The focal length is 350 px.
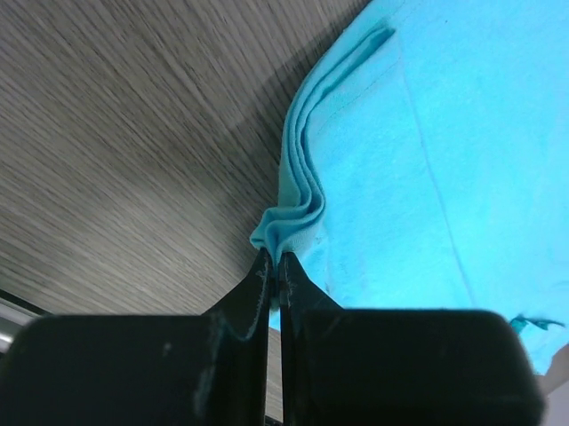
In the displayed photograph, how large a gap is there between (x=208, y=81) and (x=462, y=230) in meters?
0.208

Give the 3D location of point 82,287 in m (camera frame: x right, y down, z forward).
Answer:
(-0.096, 0.034, 0.163)

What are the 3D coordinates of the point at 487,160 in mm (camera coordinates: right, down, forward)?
(131, -36, 224)

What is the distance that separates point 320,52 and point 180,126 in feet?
0.215

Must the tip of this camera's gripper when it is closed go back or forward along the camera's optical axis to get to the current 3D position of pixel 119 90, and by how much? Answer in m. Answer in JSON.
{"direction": "back", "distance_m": 0.024}

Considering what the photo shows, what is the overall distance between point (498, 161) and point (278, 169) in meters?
0.157

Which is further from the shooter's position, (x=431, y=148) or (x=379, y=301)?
(x=379, y=301)

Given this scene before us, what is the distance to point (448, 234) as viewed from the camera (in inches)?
9.82

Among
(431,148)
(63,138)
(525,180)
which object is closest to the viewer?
(63,138)

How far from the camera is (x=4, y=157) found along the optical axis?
123 mm

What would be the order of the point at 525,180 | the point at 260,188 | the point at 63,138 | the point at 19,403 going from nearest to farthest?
1. the point at 19,403
2. the point at 63,138
3. the point at 260,188
4. the point at 525,180

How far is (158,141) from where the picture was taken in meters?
0.140

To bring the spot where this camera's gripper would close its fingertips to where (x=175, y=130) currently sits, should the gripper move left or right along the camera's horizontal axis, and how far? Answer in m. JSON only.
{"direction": "left", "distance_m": 0.041}

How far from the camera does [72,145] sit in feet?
0.422

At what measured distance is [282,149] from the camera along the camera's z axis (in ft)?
0.506

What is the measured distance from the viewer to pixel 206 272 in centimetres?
18.7

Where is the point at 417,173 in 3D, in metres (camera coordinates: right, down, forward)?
(0.078, -0.025, 0.207)

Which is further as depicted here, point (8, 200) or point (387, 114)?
point (387, 114)

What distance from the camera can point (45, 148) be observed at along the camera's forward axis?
0.126m

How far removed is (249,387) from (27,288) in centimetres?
14.4

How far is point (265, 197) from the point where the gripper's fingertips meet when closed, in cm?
3.8

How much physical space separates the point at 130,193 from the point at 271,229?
0.203 ft

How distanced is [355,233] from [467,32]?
11.9cm

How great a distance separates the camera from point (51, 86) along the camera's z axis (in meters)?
0.116

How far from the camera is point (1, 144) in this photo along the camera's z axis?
12.0 centimetres

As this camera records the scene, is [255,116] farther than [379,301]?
No

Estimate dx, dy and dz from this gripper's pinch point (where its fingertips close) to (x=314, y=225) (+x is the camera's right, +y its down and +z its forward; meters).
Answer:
(0.017, -0.013, 0.015)
